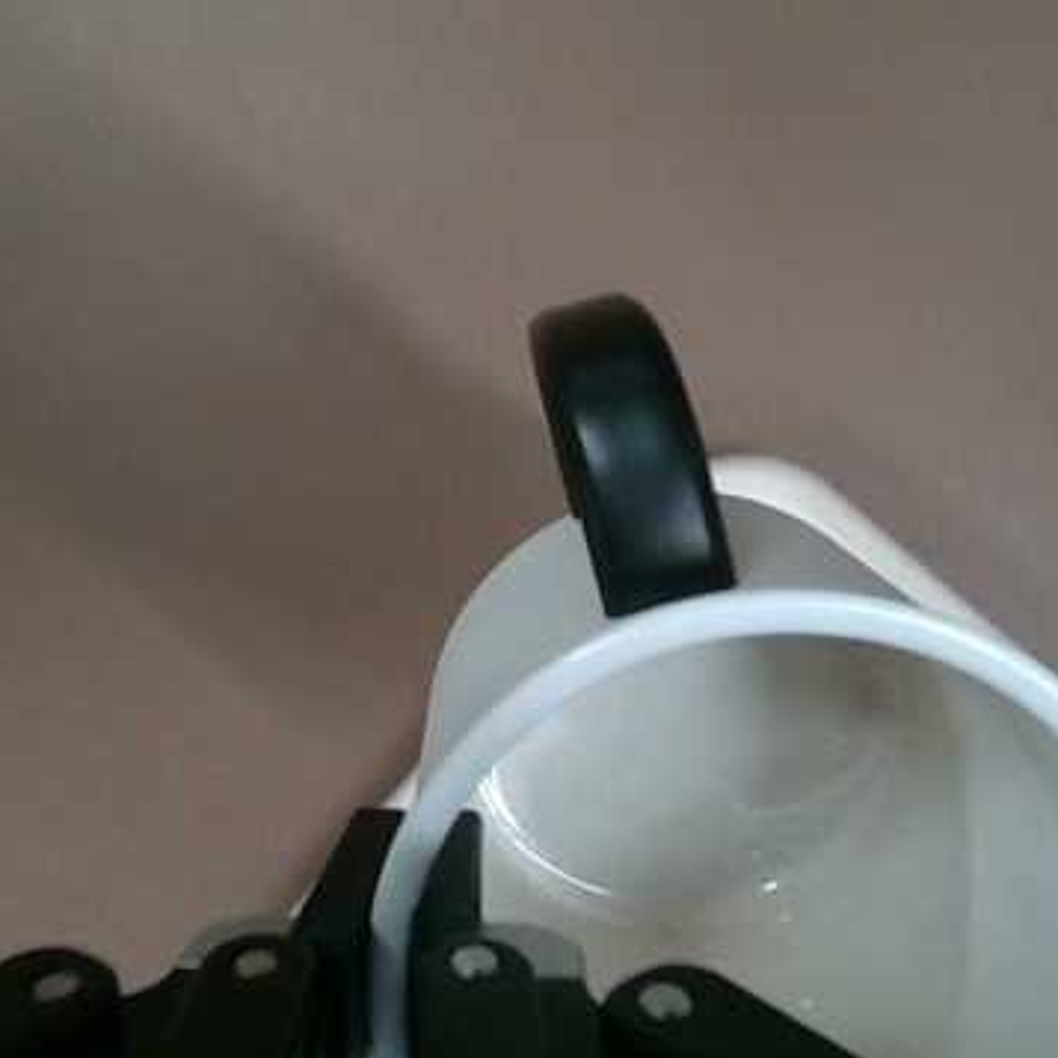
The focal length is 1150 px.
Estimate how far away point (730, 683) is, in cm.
19.3
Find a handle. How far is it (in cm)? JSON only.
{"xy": [629, 454], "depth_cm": 12.6}
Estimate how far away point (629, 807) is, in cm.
20.0
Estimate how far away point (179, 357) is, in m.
0.321
